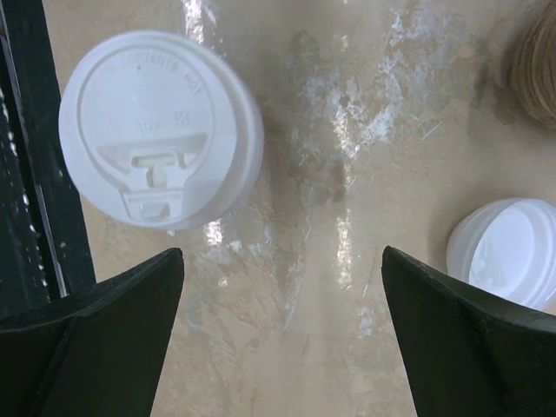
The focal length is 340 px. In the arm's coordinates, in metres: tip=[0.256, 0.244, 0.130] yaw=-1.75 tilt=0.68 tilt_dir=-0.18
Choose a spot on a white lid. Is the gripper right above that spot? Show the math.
White lid: pixel (161, 125)
Going straight down, the gripper lands at: (283, 206)
Offset right in the image ≈ -0.050 m
Offset up in the image ≈ 0.055 m
Image right, in the arm's axes = (cos(yaw), sin(yaw)) = (cos(-1.75), sin(-1.75)) = (-0.178, -0.984)
Image up, in the arm's axes = (-sin(yaw), cos(yaw)) = (0.984, -0.178)
Move = offset right × image right + offset up × image up = -0.050 × (-0.178, -0.984) + 0.055 × (0.984, -0.178) = (0.063, 0.039) m
New position = tip + move = (0.256, 0.244) + (0.063, 0.039) = (0.319, 0.283) m
Distance to move = √(0.063² + 0.039²) = 0.074 m
Lined up (within 0.02 m)? 0.074 ≥ 0.02, so no
